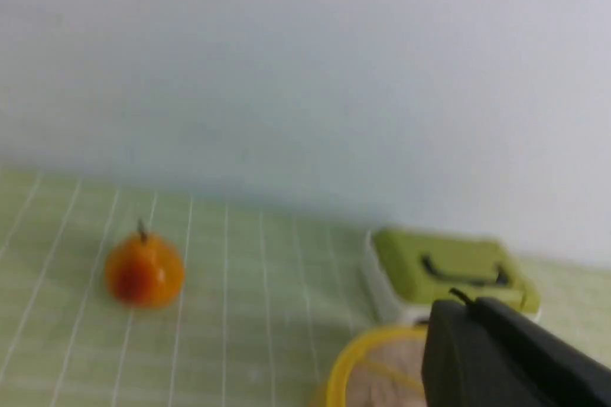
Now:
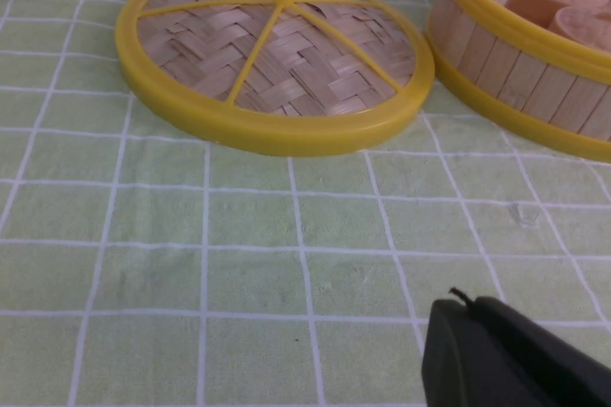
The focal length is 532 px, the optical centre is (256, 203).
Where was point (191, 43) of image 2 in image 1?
out of view
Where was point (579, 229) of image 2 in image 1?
out of view
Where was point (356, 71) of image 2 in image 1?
out of view
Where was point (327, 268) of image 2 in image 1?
out of view
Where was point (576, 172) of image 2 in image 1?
out of view
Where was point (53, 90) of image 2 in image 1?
out of view
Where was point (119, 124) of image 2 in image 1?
out of view
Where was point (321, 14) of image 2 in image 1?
out of view
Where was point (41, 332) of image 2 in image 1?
out of view
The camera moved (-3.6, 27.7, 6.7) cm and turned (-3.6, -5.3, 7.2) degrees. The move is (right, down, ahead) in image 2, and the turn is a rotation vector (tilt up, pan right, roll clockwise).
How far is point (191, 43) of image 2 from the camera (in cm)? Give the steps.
Match in image 1: out of view, so can't triangulate
Estimated depth ≈ 32.6 cm
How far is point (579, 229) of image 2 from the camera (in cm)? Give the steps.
Match in image 1: out of view, so can't triangulate
Estimated depth ≈ 29.2 cm
